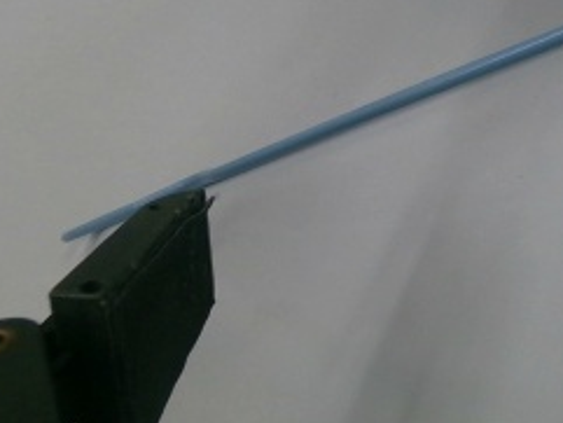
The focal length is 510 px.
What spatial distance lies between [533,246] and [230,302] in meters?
0.110

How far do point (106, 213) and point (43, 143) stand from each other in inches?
2.55

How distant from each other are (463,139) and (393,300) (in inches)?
2.74

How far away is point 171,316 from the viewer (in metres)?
0.087

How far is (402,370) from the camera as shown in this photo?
0.528ft

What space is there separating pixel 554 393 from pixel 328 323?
74mm

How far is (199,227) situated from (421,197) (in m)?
0.111

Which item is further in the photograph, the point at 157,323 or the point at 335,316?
the point at 335,316

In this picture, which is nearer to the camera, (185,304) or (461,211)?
(185,304)

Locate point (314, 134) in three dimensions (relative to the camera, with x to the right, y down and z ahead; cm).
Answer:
(1.4, -3.3, 21.5)

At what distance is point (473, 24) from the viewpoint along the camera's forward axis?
213 mm

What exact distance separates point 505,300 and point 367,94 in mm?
104

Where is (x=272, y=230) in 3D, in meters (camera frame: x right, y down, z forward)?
(-0.003, 0.007, 0.201)

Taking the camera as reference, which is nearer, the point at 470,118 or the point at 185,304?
the point at 185,304

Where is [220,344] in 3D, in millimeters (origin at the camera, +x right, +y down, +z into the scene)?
(-21, 47, 187)

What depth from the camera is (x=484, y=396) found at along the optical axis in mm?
149

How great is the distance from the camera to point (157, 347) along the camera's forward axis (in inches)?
3.24

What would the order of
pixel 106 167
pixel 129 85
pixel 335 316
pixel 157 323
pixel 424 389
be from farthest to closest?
pixel 129 85 → pixel 106 167 → pixel 335 316 → pixel 424 389 → pixel 157 323

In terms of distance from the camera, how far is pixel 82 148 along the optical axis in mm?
257

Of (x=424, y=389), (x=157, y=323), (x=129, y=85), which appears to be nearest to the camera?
(x=157, y=323)

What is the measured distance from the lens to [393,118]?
0.205 meters

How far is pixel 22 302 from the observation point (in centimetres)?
22.6

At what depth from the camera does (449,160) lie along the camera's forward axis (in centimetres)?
18.8
